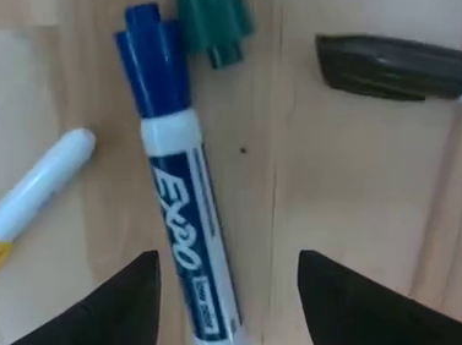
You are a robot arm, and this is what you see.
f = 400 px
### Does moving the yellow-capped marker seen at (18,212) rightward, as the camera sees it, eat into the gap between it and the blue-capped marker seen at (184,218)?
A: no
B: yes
B

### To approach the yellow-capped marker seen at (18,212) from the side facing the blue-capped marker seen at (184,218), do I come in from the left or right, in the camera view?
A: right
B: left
A

